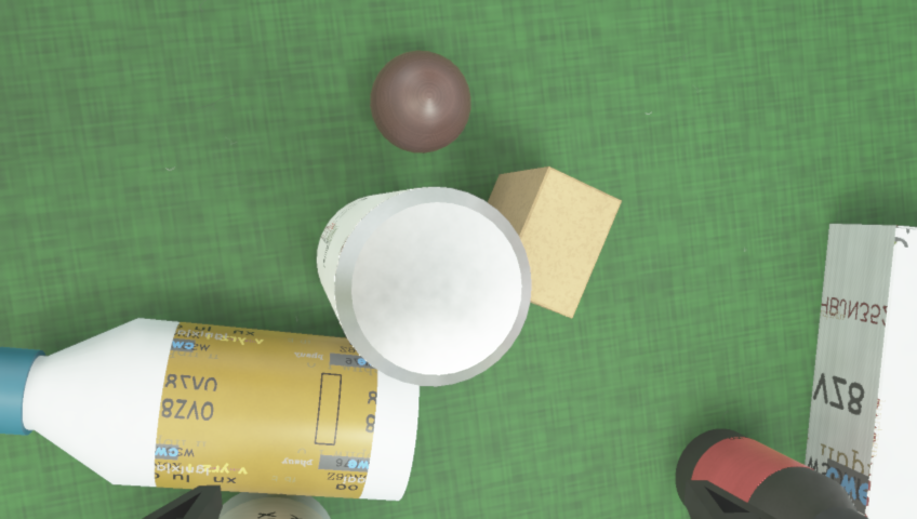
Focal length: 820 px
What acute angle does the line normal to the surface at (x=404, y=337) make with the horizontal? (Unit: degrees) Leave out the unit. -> 90
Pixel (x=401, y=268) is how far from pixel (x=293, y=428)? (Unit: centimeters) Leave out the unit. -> 9.9
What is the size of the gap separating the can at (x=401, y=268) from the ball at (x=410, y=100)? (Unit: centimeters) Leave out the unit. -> 1.8
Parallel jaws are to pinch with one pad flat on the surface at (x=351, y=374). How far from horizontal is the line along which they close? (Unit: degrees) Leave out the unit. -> 46
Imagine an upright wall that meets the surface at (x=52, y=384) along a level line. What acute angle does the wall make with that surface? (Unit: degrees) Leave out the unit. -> 52
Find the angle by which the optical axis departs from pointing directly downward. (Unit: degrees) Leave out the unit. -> 12
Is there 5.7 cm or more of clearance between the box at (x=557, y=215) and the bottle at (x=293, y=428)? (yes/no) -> no
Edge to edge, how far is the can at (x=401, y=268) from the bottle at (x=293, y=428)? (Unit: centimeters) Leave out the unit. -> 0.4
